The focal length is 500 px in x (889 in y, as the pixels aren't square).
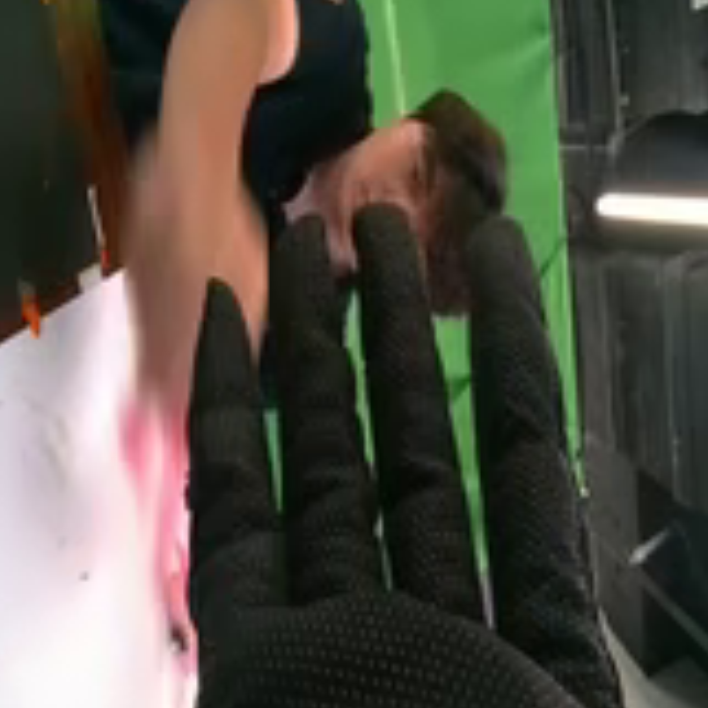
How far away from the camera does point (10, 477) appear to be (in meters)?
0.24

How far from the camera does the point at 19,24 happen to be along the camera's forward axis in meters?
0.34

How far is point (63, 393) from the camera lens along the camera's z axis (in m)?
0.30

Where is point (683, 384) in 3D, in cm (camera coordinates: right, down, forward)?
(133.9, 7.0, 193.8)

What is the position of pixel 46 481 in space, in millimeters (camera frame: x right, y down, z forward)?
(-161, 38, 266)

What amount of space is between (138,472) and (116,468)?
3.9cm

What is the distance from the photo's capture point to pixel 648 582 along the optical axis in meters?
2.29

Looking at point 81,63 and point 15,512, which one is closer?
point 15,512

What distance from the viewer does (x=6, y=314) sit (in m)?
0.26

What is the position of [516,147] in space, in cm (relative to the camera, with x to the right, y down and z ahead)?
(46.7, -33.2, 141.2)

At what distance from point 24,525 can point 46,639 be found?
0.107 ft

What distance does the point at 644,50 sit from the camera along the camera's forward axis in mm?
1972

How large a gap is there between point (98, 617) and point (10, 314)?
107 millimetres

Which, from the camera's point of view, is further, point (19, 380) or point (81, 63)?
point (81, 63)

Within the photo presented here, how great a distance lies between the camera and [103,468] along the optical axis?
0.34 m

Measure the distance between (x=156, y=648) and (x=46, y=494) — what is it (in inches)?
5.34

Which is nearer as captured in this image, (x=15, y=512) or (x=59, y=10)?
(x=15, y=512)

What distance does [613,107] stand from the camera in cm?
216.1

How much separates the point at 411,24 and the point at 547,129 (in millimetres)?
435

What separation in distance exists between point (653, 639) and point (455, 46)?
2.00 meters

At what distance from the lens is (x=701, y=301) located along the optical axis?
181.7 cm
